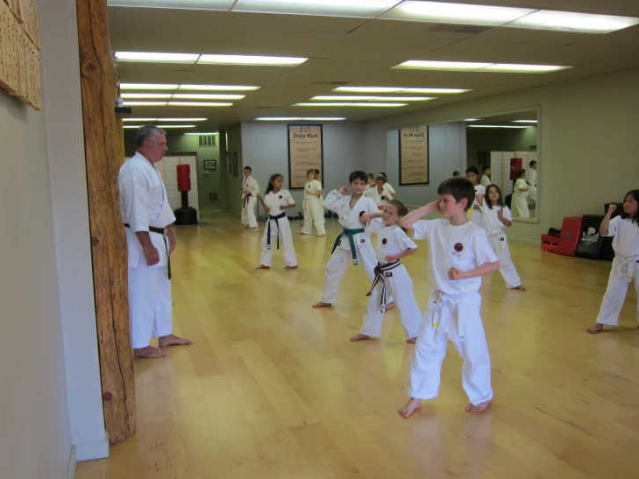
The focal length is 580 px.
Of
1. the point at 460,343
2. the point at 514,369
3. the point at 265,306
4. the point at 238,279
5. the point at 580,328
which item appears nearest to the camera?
the point at 460,343

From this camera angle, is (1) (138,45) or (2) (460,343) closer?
(2) (460,343)

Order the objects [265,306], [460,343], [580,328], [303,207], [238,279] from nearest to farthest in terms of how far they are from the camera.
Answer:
[460,343] → [580,328] → [265,306] → [238,279] → [303,207]

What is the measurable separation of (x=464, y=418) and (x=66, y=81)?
272cm

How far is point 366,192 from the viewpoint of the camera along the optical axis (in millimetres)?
13042

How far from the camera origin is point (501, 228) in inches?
272

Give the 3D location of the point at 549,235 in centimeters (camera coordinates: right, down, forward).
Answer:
(384, -7, 976)

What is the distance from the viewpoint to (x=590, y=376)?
3.91m

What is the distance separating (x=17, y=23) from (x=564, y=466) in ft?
9.29

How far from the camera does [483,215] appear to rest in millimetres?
7150

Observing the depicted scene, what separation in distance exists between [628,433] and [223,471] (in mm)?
2115

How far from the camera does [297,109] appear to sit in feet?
43.5

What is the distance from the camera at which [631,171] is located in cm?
855

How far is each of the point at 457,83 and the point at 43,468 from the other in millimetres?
8765

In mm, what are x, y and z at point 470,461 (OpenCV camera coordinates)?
(728, 1071, 2817)

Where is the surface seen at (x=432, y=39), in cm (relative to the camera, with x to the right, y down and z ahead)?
(115, -203, 593)

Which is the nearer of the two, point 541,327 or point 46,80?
point 46,80

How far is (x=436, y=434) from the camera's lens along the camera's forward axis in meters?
3.10

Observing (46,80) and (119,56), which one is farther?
(119,56)

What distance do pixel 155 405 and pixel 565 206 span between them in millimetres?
8212

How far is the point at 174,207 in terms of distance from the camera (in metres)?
16.4

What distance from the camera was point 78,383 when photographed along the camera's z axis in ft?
9.30

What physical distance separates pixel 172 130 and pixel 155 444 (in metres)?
18.8
